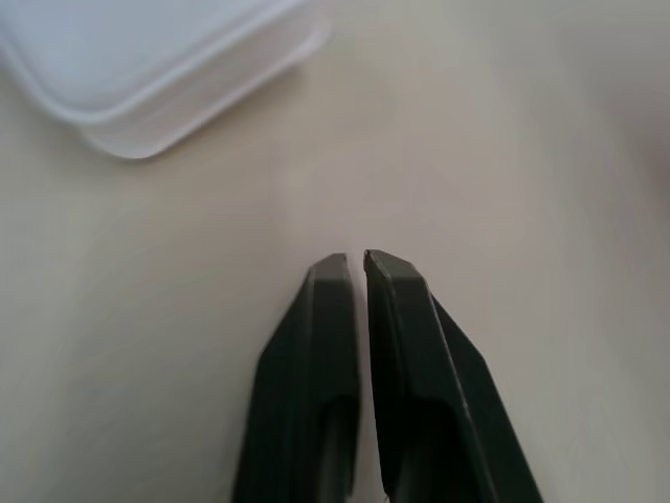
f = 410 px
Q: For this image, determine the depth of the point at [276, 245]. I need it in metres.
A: 0.104
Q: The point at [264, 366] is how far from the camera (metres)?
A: 0.065
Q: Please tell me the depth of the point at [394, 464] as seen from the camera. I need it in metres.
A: 0.067
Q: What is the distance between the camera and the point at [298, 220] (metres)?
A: 0.108
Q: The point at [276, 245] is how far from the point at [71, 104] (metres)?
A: 0.055
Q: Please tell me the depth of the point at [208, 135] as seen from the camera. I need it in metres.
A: 0.116
